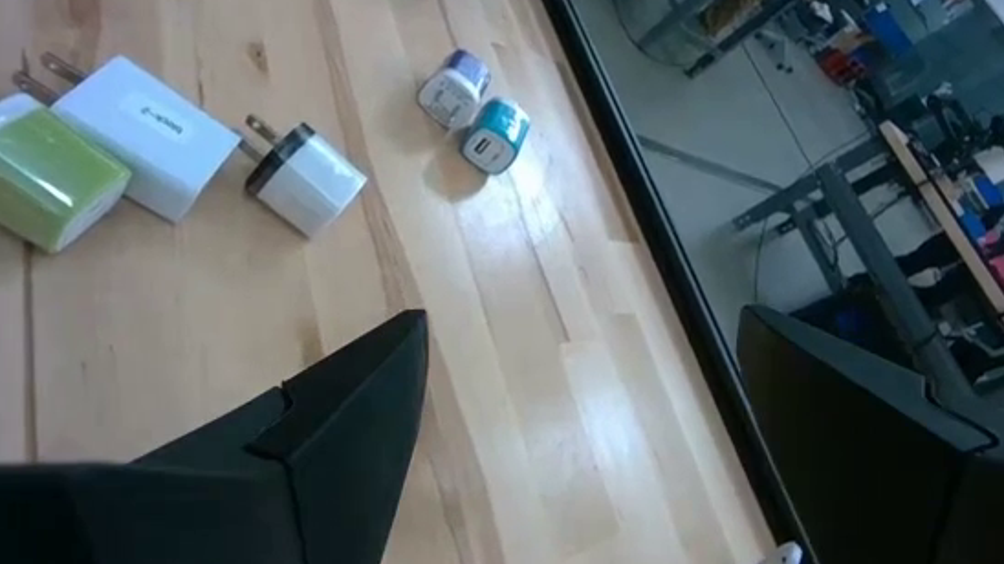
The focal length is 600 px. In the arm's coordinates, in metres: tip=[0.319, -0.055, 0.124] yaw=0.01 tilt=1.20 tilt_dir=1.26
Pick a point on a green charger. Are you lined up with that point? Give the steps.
Green charger: pixel (43, 182)
Spot straight below the gripper: (297, 520)
Offset right in the image ≈ -0.104 m
Offset up in the image ≈ 0.060 m
Image right, in the arm's axes = (cos(yaw), sin(yaw)) = (cos(0.01), sin(0.01)) = (1.000, 0.010)
Image up, in the arm's axes = (-sin(yaw), cos(yaw)) = (-0.010, 1.000)
Move = offset right * image right + offset up * image up = -0.104 * (1.000, 0.010) + 0.060 * (-0.010, 1.000) = (-0.105, 0.059) m
Goal = tip + move = (0.319, -0.055) + (-0.105, 0.059) = (0.214, 0.004) m
Distance to move = sqrt((-0.105)^2 + 0.059^2) = 0.120 m
Lined up (within 0.02 m)? 0.120 >= 0.02, so no
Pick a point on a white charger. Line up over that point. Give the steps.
White charger: pixel (308, 182)
Spot straight below the gripper: (297, 520)
Offset right in the image ≈ -0.040 m
Offset up in the image ≈ 0.107 m
Image right, in the arm's axes = (cos(yaw), sin(yaw)) = (cos(0.01), sin(0.01)) = (1.000, 0.010)
Image up, in the arm's axes = (-sin(yaw), cos(yaw)) = (-0.010, 1.000)
Move = offset right * image right + offset up * image up = -0.040 * (1.000, 0.010) + 0.107 * (-0.010, 1.000) = (-0.041, 0.107) m
Goal = tip + move = (0.319, -0.055) + (-0.041, 0.107) = (0.278, 0.052) m
Distance to move = sqrt((-0.041)^2 + 0.107^2) = 0.115 m
Lined up to begin with (within 0.02 m)? 0.115 >= 0.02, so no
